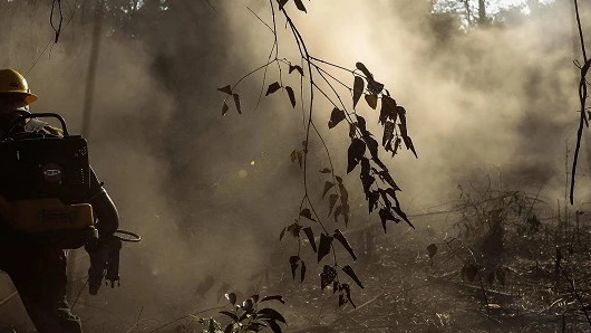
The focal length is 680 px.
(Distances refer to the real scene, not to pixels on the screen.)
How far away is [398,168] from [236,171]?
10.9 ft

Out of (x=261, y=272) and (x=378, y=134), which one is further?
(x=378, y=134)

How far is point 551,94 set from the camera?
873 inches

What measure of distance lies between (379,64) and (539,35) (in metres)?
17.7

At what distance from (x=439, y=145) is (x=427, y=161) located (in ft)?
2.90

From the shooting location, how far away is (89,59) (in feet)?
36.5

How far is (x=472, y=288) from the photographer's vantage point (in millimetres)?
5989

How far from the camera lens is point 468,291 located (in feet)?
19.5

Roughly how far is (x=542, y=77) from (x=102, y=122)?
16461mm

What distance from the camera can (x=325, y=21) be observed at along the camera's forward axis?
13554 millimetres

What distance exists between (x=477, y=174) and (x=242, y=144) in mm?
5595

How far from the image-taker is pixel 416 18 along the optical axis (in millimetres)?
17355

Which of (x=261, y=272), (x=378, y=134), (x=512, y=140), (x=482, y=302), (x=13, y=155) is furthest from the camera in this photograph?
(x=512, y=140)

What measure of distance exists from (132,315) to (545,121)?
18702mm

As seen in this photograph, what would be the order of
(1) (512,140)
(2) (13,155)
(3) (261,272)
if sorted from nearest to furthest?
(2) (13,155) < (3) (261,272) < (1) (512,140)

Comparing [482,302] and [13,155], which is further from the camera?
[482,302]

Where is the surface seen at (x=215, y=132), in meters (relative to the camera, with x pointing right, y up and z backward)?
(-1.53, 0.66, -13.05)

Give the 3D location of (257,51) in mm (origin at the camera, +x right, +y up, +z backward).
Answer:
(-795, 2357, -13985)

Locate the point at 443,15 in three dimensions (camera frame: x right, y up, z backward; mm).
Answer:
(4450, 4559, -20538)

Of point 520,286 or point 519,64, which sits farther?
point 519,64

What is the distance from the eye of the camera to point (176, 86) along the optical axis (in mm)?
13743

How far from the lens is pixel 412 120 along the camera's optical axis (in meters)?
14.3

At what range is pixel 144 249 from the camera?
7395 mm
